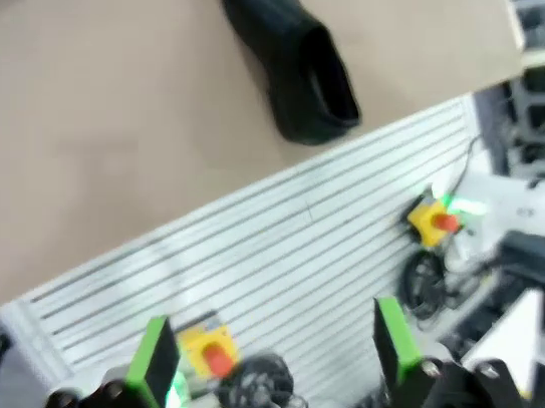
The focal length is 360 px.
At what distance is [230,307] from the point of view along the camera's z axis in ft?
1.917

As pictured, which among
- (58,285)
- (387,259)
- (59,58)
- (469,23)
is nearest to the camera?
(59,58)

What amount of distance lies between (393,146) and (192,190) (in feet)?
1.483

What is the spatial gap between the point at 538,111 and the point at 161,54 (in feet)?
8.665

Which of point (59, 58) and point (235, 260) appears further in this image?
point (235, 260)

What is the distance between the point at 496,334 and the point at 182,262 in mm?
846

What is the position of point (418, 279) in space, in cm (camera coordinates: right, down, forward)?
(31.3, 16.0, 72.8)

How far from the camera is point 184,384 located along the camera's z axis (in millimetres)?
538

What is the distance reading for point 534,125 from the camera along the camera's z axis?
2.069 m

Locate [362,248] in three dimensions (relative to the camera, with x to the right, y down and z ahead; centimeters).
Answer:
(17.5, 8.5, 68.8)

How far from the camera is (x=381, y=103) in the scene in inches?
19.27

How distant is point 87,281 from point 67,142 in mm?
245

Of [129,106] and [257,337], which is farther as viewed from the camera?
[257,337]

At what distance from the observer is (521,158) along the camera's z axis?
7.525 feet

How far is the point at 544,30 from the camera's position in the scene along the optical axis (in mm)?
2256

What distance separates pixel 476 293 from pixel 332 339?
0.462 metres

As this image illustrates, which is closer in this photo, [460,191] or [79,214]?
[79,214]

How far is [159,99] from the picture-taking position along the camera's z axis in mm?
361

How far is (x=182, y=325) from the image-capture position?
551 mm

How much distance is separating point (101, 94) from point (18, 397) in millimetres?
1494

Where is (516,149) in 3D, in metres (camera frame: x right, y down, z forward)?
(1.803, -0.411, 2.256)

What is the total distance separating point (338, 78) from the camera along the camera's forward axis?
0.363 meters

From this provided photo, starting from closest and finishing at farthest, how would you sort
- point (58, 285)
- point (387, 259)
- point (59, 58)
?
point (59, 58) → point (58, 285) → point (387, 259)
